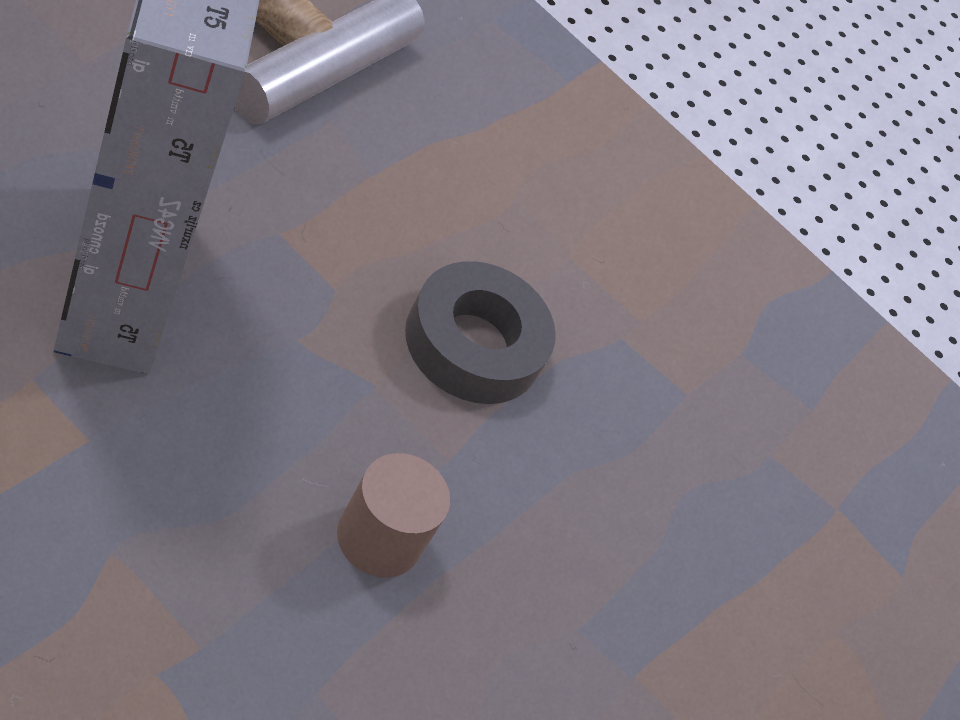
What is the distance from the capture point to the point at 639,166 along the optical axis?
84.0cm

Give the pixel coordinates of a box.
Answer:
(153, 175)

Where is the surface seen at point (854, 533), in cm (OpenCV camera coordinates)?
(17.0, 7.9, 74.6)

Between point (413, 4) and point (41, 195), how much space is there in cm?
21.8

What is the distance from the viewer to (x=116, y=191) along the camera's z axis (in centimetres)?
58.1

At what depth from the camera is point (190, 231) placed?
23.47 inches

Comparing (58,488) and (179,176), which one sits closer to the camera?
(179,176)

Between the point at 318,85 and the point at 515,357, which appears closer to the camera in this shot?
the point at 515,357

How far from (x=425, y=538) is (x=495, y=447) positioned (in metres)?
0.09

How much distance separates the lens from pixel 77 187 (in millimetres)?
711

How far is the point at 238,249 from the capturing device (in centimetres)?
72.1

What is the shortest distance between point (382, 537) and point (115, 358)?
0.13m

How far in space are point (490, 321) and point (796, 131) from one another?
130.7 centimetres

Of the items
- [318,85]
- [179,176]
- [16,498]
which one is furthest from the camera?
[318,85]

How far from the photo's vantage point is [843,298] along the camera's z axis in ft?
2.74

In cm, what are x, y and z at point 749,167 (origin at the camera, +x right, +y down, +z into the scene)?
(31.2, -22.3, 190.3)

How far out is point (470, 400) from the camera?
0.71m

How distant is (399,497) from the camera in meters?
0.63
